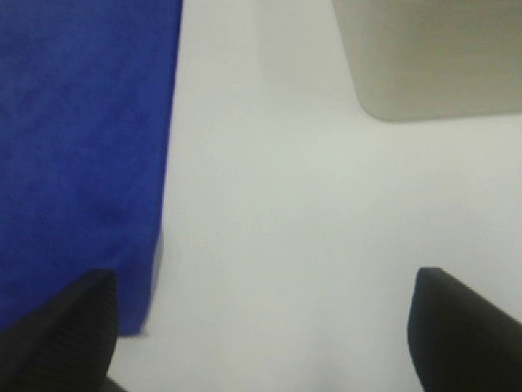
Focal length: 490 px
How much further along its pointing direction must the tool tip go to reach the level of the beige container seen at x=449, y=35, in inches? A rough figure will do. 10 inches
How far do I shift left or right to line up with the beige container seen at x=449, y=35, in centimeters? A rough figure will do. right by 14 centimeters
